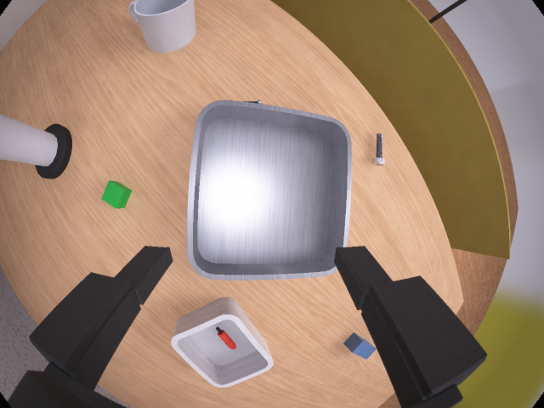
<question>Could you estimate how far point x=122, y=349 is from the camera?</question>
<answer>I'd say 22.7 centimeters.</answer>
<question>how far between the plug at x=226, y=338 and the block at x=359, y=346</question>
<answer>Around 24.4 centimeters.</answer>
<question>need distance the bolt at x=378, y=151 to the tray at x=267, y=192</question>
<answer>Close to 20.5 centimeters.</answer>
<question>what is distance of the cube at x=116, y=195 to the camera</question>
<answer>The cube at x=116, y=195 sits about 20.9 centimeters away.</answer>
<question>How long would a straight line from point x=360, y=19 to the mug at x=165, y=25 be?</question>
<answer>Just about 48.9 centimeters.</answer>
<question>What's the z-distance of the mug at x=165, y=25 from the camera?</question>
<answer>It's about 17.8 centimeters away.</answer>
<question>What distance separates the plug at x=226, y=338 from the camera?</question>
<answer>25.7 centimeters or so.</answer>
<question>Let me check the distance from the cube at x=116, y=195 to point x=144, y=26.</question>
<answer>Somewhere around 24.2 centimeters.</answer>
